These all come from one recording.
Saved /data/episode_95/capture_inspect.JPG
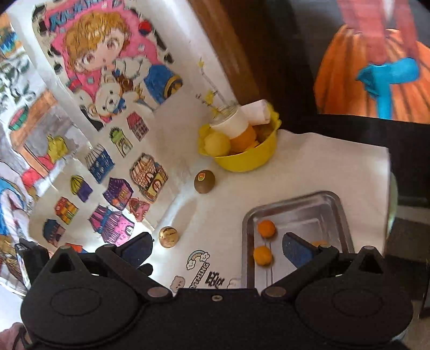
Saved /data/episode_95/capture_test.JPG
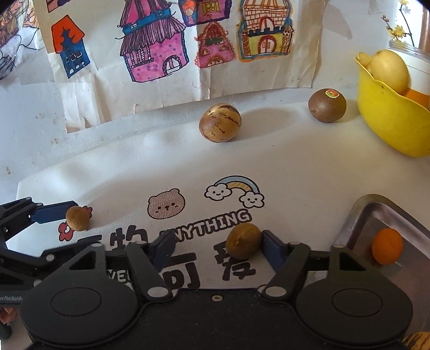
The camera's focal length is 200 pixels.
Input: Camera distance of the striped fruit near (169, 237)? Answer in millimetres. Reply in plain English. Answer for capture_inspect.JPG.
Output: About 432 millimetres.
